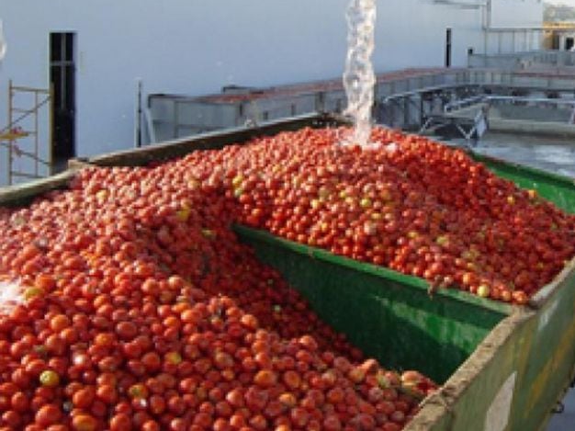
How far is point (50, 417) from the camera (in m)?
2.801
